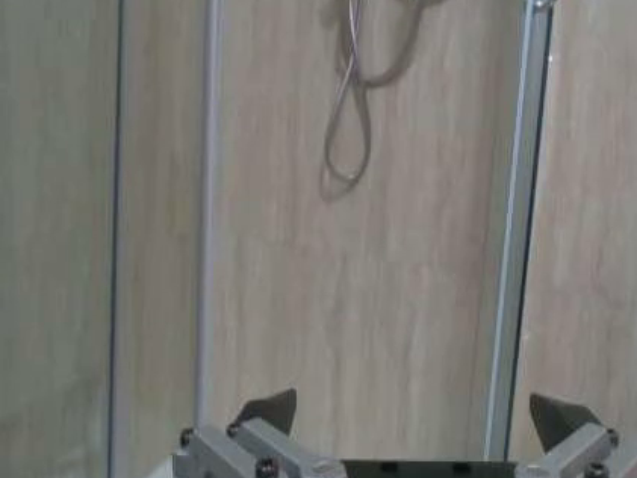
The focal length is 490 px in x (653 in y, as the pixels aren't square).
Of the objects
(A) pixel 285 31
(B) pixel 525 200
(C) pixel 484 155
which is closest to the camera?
(B) pixel 525 200

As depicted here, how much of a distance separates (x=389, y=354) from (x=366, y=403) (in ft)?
0.41

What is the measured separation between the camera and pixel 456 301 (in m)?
1.28

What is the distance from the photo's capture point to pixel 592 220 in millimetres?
1165

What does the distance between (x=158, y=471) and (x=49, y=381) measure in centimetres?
43.2

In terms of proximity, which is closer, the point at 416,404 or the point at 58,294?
the point at 58,294

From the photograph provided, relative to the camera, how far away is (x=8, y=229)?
0.89 m

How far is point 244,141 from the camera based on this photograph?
1.44 m

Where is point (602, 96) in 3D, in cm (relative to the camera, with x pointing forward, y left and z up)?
(114.5, -71.1, 27.0)

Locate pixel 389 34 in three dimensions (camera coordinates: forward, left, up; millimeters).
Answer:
(1300, -194, 409)

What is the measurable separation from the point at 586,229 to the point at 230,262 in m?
0.97

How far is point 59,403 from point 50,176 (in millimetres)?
328

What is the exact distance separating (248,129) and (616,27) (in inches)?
38.82

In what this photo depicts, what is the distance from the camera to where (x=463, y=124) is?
1252 millimetres

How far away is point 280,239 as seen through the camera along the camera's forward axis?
142.1 centimetres

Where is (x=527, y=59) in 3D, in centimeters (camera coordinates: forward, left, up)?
(81.2, -36.3, 23.4)

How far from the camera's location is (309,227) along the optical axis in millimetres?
1393

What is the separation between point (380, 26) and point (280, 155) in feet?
1.24

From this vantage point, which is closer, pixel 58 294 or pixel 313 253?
pixel 58 294

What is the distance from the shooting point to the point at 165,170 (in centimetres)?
128.9

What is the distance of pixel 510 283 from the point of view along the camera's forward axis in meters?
0.85

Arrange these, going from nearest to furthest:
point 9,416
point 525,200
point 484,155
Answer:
point 525,200
point 9,416
point 484,155

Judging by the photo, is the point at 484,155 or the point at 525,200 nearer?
the point at 525,200
